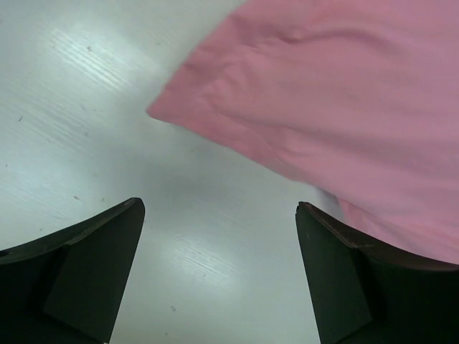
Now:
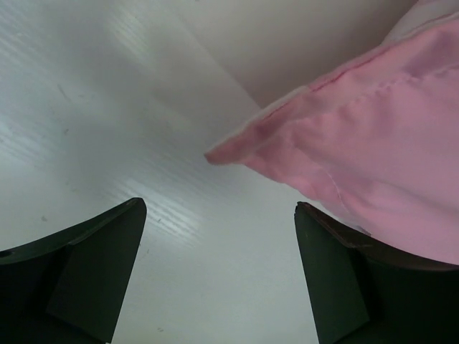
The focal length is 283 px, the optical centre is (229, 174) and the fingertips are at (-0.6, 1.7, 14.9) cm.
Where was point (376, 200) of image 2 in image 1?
[292, 146]
